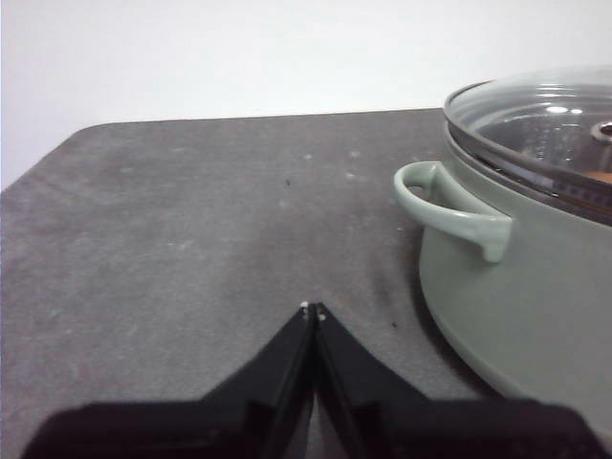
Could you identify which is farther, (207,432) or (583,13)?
(583,13)

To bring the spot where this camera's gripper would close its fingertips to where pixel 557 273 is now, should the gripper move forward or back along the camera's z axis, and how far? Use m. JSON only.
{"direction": "forward", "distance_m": 0.062}

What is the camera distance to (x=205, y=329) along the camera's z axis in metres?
0.314

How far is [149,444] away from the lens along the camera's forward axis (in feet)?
0.168

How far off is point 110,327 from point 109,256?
3.95 inches

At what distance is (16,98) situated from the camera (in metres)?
0.724

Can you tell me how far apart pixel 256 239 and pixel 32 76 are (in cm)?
56.0

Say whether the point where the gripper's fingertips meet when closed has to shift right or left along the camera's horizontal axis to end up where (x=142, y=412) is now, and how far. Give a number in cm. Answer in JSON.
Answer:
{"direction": "left", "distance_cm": 2.2}

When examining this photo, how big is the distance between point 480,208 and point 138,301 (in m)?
0.262

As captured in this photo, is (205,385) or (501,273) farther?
(205,385)

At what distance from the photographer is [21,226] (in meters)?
0.450

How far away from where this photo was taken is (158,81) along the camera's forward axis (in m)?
0.719

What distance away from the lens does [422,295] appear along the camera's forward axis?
13.25 inches

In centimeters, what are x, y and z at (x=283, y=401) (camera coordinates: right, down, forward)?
(-0.5, 3.1, 7.9)

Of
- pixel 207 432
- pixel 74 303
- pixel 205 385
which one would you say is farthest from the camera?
pixel 74 303

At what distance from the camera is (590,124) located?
0.319 metres

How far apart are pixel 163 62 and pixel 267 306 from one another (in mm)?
537

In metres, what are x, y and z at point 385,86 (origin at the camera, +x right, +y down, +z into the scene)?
(0.123, -0.243, 0.737)

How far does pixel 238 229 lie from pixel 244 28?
0.402 m

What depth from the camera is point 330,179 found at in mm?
522

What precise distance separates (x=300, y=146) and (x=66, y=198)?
303 millimetres

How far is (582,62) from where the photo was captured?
2.392 ft

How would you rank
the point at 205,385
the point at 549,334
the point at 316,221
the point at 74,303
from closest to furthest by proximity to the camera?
the point at 549,334 → the point at 205,385 → the point at 74,303 → the point at 316,221

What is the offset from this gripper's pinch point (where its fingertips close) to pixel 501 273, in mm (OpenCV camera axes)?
(95, -5, 88)

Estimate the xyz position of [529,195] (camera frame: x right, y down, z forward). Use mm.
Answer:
(99, -16, 200)

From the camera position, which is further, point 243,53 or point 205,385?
point 243,53

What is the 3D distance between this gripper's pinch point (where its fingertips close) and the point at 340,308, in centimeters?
19.9
